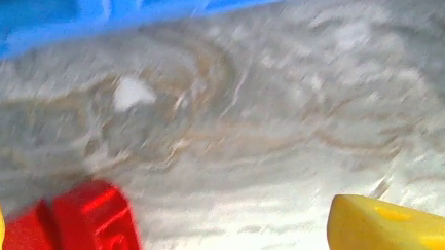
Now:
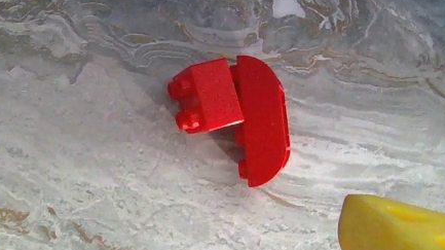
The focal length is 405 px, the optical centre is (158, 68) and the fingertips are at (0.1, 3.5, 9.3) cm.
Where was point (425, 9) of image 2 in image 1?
[309, 46]
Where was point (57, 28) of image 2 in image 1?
out of view
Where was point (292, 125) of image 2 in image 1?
[153, 232]
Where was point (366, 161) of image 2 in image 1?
[249, 246]
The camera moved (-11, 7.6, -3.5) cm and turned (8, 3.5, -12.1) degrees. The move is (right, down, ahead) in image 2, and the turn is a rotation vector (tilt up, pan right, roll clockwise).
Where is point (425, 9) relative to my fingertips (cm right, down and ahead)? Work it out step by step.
Match in image 1: (309, 46)
Lens distortion: small
Without the rotation = (309, 46) rotated by (-8, -3.5, 12.1) degrees = (278, 131)
Shift in x = 278 - 425 = -147 px
Pixels from centre = 278 - 158 = 120 px
Depth = (focal length · move right - pixels from centre · move ahead) / shift = (405 · (-11) - 120 · (-3.5)) / (-147) = (-4455 - (-420)) / (-147) = -4035 / (-147) = 27.4 cm
Right of the camera ≈ 18.4 cm
Down from the camera ≈ -4.0 cm
From the fingertips = (right, down, depth) - fingertips = (18.4, -4.0, 27.4) - (0.1, 3.5, 9.3) = (18.3, -7.5, 18.1) cm
Between the fingers? no
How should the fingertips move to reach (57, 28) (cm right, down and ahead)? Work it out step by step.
Match in image 1: out of view, so can't triangulate
Depth ≈ 20.9 cm
Right of the camera = (x - centre x) · depth / focal length = (57 - 158) · 20.9 / 405 = -5.2 cm
Down from the camera = (y - centre y) · depth / focal length = (28 - 68) · 20.9 / 405 = -2.1 cm
From the fingertips = (right, down, depth) - fingertips = (-5.2, -2.1, 20.9) - (0.1, 3.5, 9.3) = (-5.3, -5.6, 11.6) cm
Between the fingers? no
